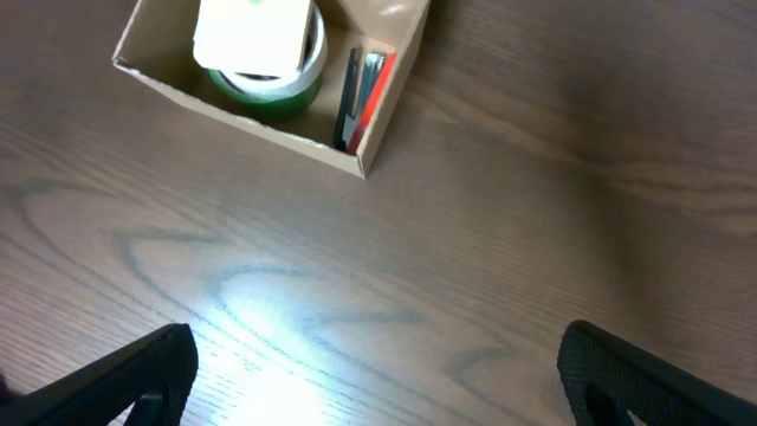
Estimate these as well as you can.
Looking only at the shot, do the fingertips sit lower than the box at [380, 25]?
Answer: Yes.
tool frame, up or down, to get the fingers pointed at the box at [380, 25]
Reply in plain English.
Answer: In the gripper's own frame, the vertical direction toward the box at [380, 25] is up.
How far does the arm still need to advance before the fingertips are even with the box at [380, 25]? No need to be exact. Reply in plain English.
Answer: The gripper's remaining advance to be level with the box at [380, 25] is 31 cm.
